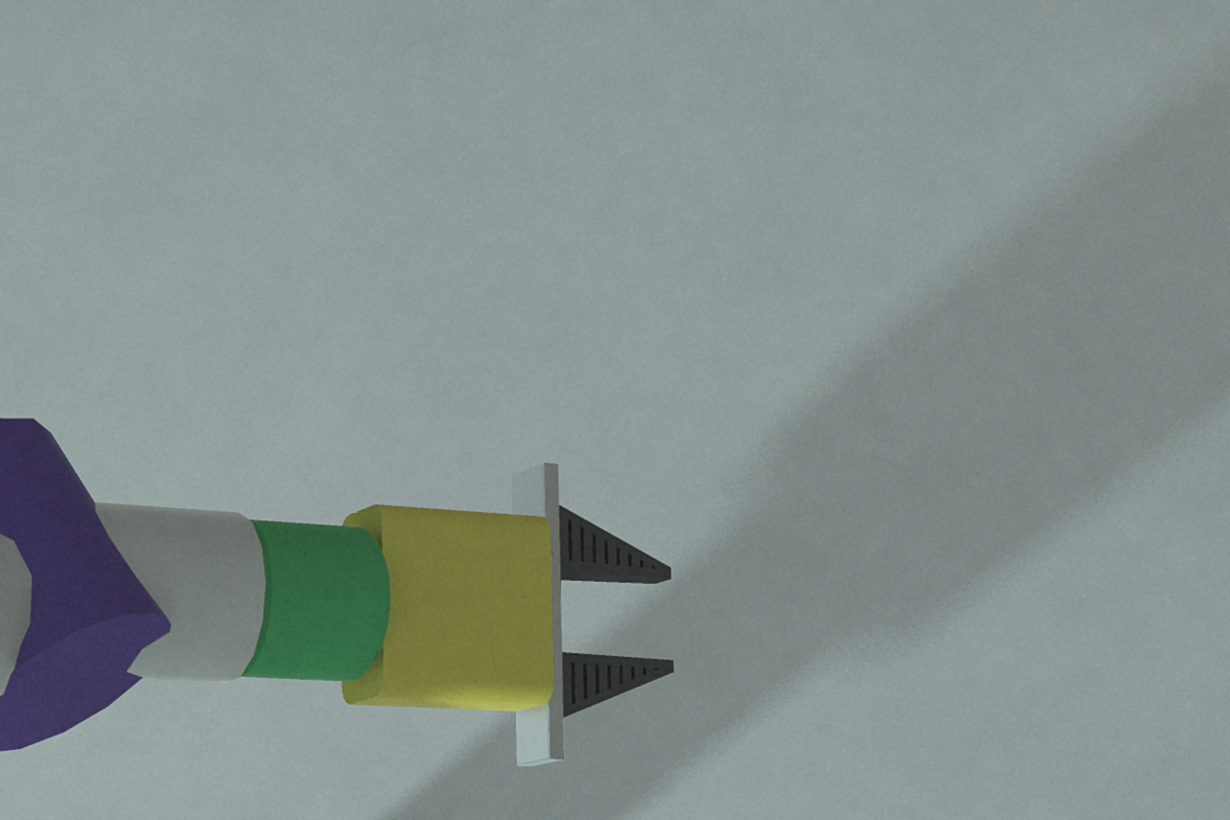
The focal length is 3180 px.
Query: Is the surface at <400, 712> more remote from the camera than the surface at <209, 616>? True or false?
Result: true
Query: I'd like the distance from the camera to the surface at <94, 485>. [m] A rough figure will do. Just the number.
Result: 1.3
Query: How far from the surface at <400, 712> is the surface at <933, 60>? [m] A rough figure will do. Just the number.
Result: 0.4
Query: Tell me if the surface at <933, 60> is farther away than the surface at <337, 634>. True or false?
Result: true
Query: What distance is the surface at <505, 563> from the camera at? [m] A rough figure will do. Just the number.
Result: 1.0
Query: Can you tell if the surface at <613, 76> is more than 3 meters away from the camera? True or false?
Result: false
